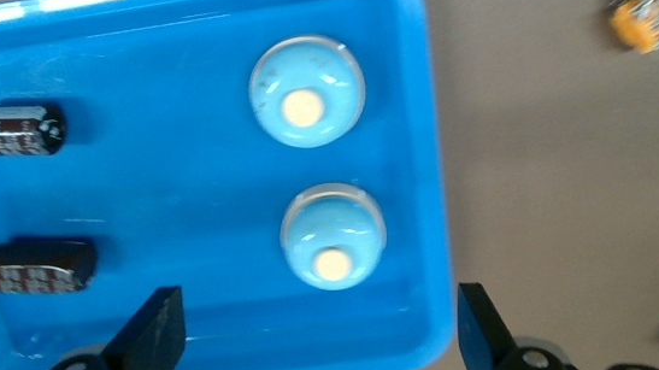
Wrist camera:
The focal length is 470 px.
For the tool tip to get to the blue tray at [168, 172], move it 10 cm left, 1 cm up and 13 cm forward.
